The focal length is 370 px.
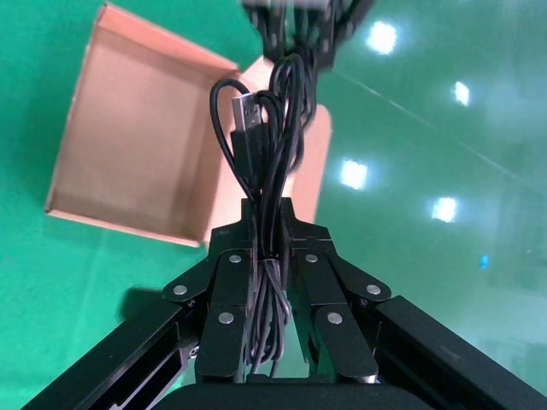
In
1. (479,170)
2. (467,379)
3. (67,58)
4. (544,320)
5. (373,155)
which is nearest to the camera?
(467,379)

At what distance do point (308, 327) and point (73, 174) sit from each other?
1.259 ft

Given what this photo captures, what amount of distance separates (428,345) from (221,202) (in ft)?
1.263

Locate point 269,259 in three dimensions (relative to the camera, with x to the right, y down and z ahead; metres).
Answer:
(-0.002, 0.021, 0.143)

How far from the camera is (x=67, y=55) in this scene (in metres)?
0.394

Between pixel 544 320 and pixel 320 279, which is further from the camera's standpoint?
pixel 544 320

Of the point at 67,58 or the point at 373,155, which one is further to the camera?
the point at 373,155

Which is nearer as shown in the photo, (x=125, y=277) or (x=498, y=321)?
(x=125, y=277)

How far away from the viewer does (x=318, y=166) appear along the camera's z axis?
0.577 m

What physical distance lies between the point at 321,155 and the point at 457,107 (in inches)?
17.18

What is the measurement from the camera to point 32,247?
0.377 metres

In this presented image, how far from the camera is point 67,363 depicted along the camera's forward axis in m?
0.399

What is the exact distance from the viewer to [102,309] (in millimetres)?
419

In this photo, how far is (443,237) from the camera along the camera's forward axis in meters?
0.814

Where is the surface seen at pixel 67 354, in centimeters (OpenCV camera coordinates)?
(-23.2, 16.8, 39.8)

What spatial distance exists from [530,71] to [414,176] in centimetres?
57.9

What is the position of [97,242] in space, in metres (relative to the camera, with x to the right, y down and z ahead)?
(-0.204, 0.043, 0.414)

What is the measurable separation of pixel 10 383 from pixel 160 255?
0.205 meters

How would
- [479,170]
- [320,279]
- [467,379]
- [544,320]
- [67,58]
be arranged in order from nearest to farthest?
[467,379], [320,279], [67,58], [479,170], [544,320]

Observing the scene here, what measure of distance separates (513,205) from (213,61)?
0.891 meters

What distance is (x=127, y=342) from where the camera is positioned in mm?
80

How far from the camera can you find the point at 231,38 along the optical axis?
0.514m

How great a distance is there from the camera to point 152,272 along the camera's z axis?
1.483 ft
